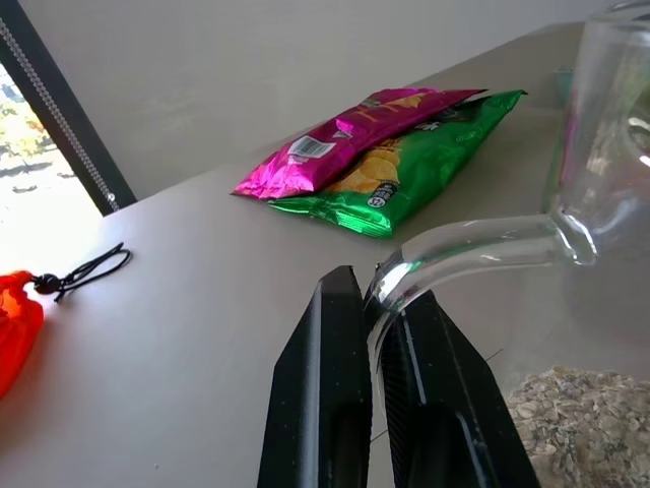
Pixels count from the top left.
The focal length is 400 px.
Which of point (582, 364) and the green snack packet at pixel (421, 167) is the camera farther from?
the green snack packet at pixel (421, 167)
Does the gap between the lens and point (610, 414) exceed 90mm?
yep
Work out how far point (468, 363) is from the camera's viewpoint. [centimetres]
6.5cm
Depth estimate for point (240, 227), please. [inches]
13.6in
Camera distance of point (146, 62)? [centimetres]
52.9cm
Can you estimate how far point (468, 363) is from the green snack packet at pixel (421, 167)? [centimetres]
23.4cm
